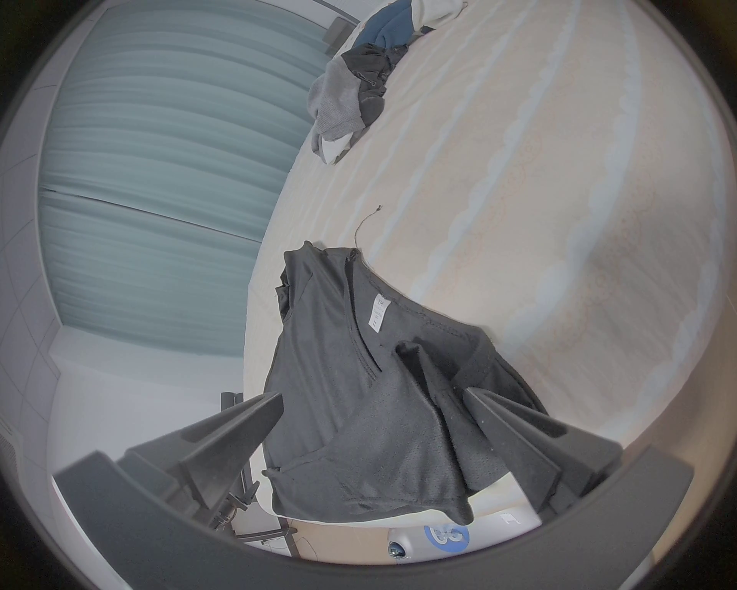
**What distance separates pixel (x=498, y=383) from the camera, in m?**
0.092 meters

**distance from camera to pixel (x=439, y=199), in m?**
0.153 meters

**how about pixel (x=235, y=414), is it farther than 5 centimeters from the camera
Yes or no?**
yes

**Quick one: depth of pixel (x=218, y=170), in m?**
1.059 meters

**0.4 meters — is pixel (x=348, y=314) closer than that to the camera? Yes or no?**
yes

